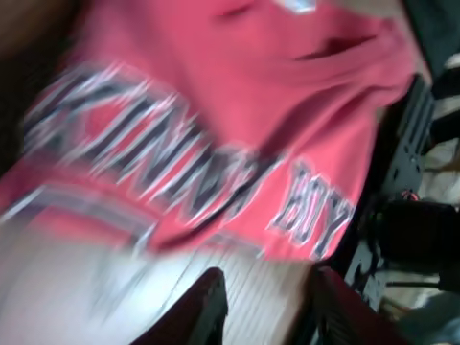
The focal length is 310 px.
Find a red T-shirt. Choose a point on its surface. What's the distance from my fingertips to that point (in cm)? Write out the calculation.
Where the fingertips would meet: at (268, 282), depth ≈ 9.5 cm
Red T-shirt: at (199, 125), depth ≈ 15.7 cm
Forward = object depth - fingertip depth = 15.7 - 9.5 = 6.2 cm
Right of the fingertips ≈ -3.5 cm
Down from the fingertips ≈ -5.8 cm
Total distance = sqrt(forward^2 + right^2 + down^2) = sqrt(6.2^2 + (-3.5)^2 + (-5.8)^2) = 9.2 cm
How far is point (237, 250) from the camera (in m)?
0.231
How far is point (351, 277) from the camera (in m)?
0.281
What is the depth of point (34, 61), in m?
0.149
